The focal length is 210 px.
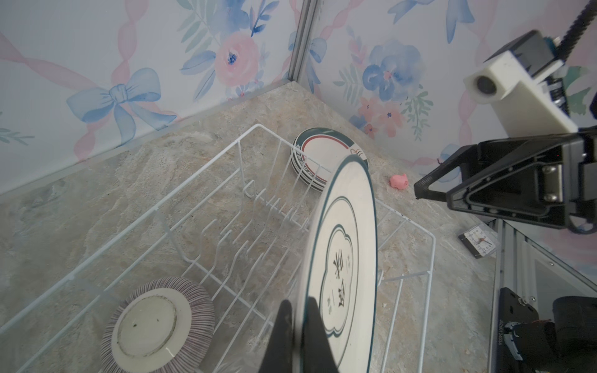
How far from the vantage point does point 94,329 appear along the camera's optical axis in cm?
25.2

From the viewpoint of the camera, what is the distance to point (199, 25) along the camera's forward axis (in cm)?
40.4

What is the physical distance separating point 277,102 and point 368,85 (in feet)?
0.879

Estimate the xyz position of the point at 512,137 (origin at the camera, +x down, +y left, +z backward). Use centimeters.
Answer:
(-5.0, -21.7, -20.7)

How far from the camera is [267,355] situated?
0.214 ft

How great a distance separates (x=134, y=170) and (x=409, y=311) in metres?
0.539

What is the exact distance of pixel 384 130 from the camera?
0.641 meters

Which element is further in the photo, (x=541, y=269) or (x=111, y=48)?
(x=541, y=269)

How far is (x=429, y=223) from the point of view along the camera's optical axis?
1.612 feet

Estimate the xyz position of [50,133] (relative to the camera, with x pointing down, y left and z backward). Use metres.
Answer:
(-0.084, 0.377, -0.324)

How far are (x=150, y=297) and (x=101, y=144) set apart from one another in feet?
1.069

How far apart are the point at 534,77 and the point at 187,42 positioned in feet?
1.645

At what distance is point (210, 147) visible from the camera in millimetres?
447

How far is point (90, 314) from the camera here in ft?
0.846

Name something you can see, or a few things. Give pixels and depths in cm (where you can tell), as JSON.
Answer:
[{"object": "white wire dish rack", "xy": [200, 174]}, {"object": "small pink toy", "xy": [397, 181], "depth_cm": 51.3}, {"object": "upturned striped ribbed bowl", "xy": [158, 323], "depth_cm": 20.4}]

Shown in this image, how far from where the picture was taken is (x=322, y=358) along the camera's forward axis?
2.48 inches

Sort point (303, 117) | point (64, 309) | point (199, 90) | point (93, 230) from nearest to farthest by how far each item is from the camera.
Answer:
point (64, 309) < point (93, 230) < point (199, 90) < point (303, 117)

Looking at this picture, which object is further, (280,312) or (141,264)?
(141,264)
